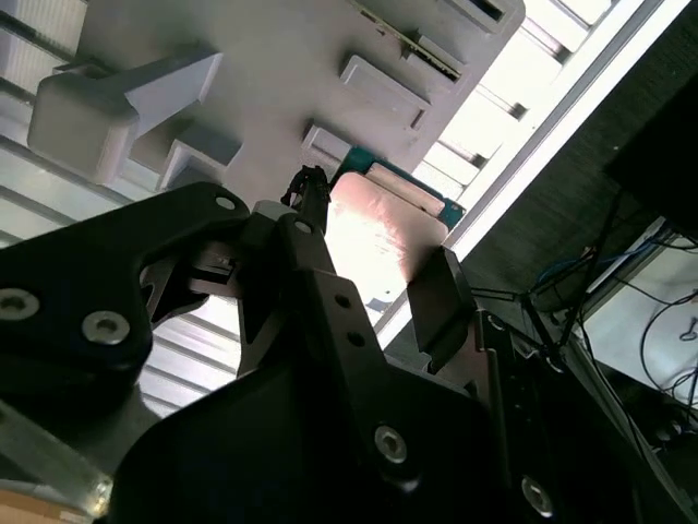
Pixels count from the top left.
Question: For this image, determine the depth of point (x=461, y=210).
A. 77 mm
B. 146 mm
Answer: B

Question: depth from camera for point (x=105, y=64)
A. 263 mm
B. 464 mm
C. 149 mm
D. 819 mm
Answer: A

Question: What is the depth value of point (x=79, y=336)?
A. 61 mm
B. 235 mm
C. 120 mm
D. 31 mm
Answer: A

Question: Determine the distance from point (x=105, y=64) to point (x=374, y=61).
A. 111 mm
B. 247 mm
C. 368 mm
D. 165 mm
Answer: D

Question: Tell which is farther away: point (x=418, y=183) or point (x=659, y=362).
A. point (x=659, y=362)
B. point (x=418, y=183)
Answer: A

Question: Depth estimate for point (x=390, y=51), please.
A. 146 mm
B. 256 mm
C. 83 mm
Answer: B

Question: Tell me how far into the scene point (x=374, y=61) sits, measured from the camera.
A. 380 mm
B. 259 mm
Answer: B

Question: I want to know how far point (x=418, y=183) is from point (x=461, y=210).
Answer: 18 mm.

